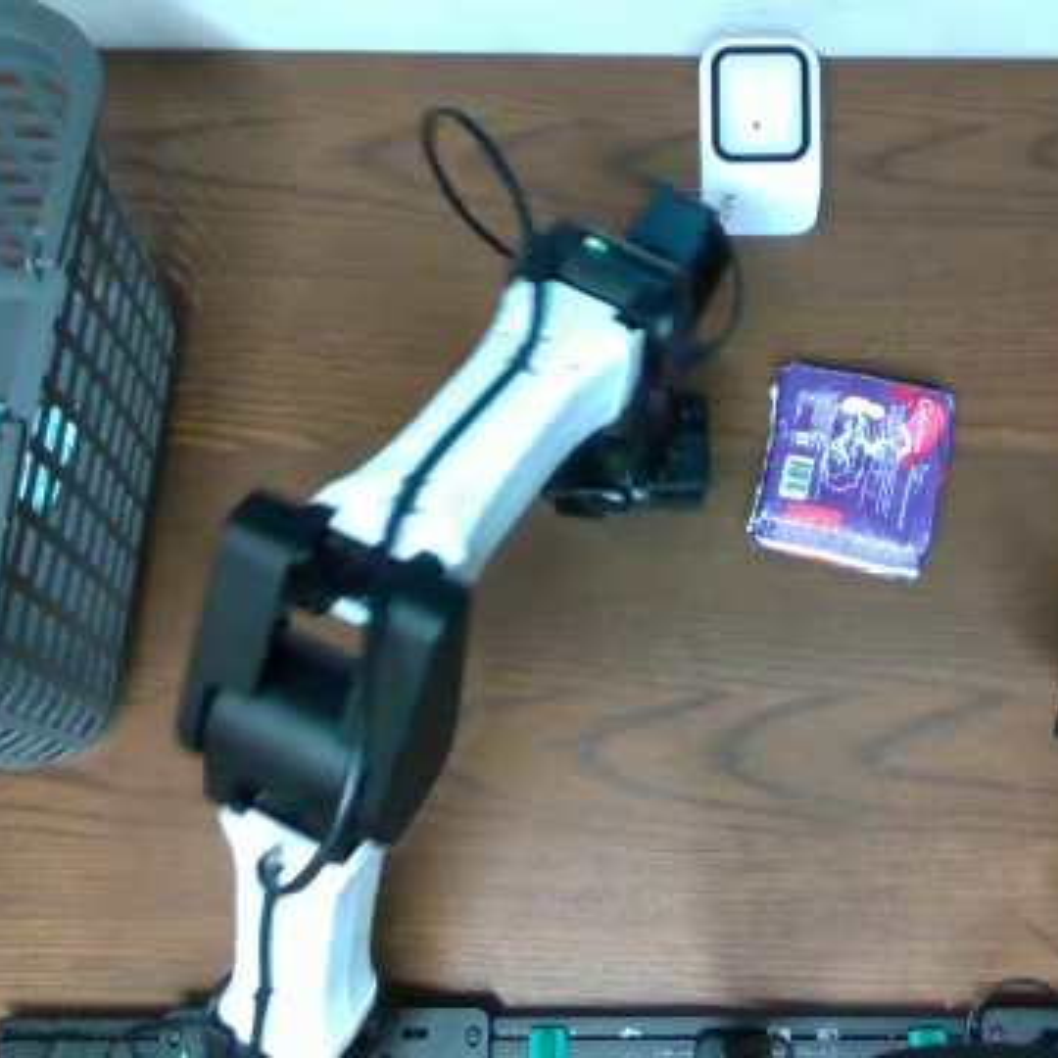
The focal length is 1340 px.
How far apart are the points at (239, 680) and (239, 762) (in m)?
0.035
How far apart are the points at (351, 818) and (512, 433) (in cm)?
16.3
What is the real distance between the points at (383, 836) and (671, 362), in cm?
27.2
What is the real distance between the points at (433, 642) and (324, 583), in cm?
7.0
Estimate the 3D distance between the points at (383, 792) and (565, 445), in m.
0.181
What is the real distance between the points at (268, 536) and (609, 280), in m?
0.211
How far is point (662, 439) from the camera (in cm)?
76.2
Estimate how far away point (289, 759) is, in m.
0.504
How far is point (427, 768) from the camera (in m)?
0.537
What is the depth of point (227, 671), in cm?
49.8
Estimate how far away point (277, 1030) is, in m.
0.636
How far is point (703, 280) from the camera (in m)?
0.724
